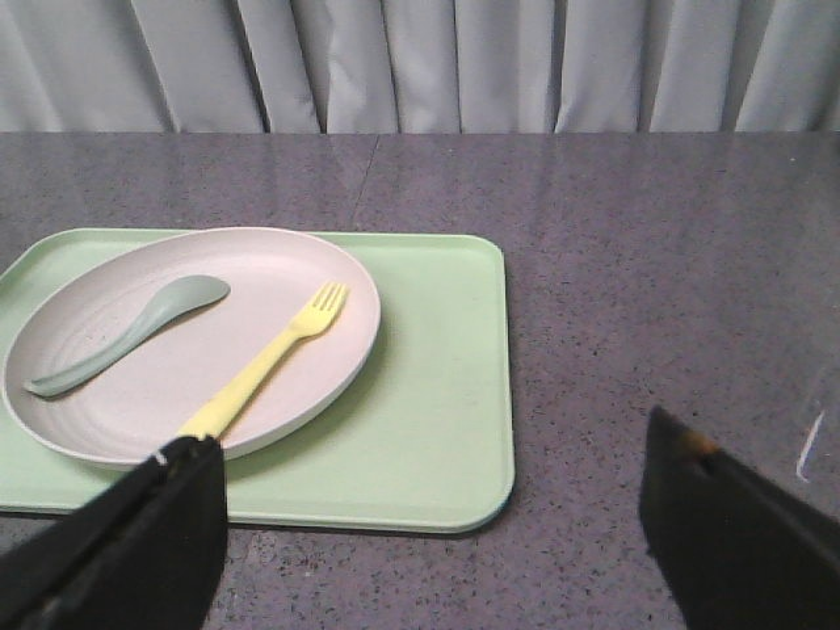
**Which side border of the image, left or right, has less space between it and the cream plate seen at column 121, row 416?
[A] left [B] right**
[A]

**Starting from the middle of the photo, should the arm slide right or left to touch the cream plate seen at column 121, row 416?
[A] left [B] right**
[A]

